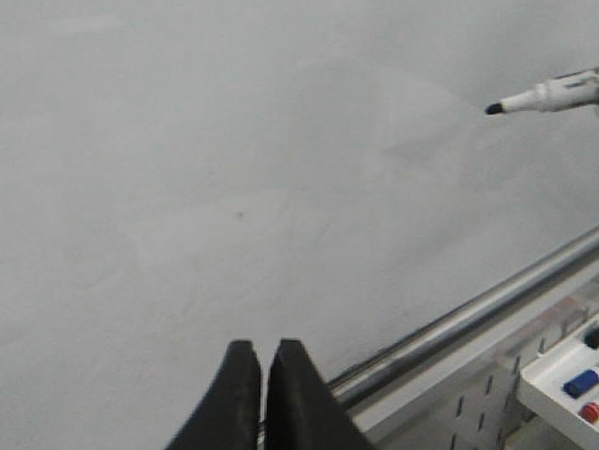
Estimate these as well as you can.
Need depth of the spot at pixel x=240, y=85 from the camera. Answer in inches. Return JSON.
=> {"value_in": 9.9}
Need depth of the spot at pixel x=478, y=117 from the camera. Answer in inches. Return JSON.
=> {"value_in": 14.6}
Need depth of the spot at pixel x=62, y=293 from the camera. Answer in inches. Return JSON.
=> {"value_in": 9.1}
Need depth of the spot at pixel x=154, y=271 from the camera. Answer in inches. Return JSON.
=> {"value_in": 10.1}
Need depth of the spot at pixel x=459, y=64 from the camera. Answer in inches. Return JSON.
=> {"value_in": 13.5}
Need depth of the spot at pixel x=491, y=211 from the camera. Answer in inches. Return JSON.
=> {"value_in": 16.6}
